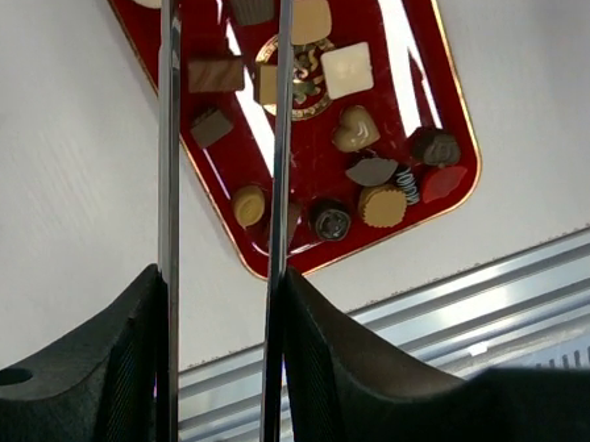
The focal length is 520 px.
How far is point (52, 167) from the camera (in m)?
0.33
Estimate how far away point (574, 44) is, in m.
0.32
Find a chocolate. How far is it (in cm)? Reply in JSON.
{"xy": [208, 75], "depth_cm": 29.9}
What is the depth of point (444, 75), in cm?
31.3
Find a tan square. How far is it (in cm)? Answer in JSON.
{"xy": [311, 11], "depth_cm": 29.4}
